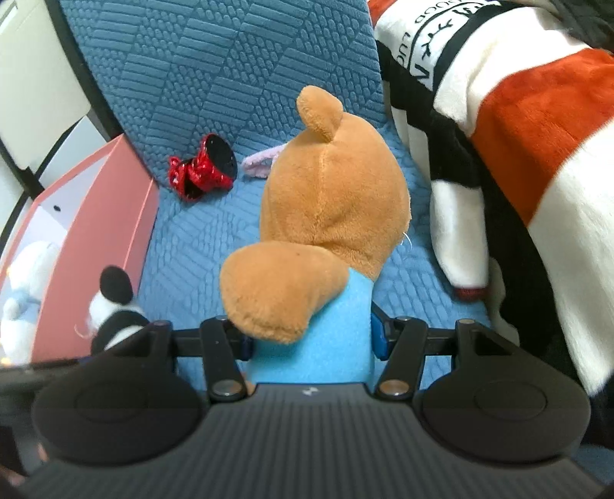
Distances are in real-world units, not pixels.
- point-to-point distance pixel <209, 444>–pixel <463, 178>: 22.0 centimeters
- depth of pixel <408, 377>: 6.1 centimeters
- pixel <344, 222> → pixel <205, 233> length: 27.8 centimeters
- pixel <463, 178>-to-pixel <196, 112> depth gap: 11.9 centimeters
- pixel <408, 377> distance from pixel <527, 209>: 14.3 centimeters
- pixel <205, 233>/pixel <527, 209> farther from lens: Pixel <205, 233>
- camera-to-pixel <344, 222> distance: 10.2 centimeters
